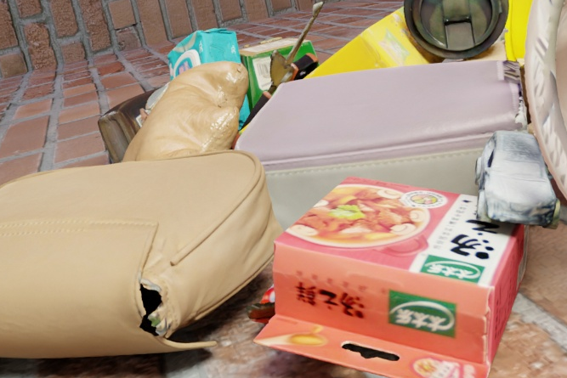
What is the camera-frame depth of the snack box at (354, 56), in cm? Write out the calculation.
Opposite edges: (246, 121), (429, 59)
True size parallel to the image plane ≈ 18.7 cm
Size in pixels = √((429 − 246)² + (121 − 59)²) = 193 px
Focal length ≈ 780 px
Depth = focal length × true size ÷ size in pixels = 780 × 18.7 ÷ 193 = 75.6 cm
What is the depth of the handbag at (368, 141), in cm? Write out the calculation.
Opposite edges: (235, 146), (522, 96)
True size parallel to the image plane ≈ 21.3 cm
Size in pixels = √((522 − 235)² + (146 − 96)²) = 291 px
Depth = focal length × true size ÷ size in pixels = 780 × 21.3 ÷ 291 = 57.1 cm
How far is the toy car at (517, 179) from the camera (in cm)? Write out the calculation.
Opposite edges: (517, 131), (517, 224)
True size parallel to the image plane ≈ 5.1 cm
Size in pixels = 224 − 131 = 93 px
Depth = focal length × true size ÷ size in pixels = 780 × 5.1 ÷ 93 = 42.8 cm
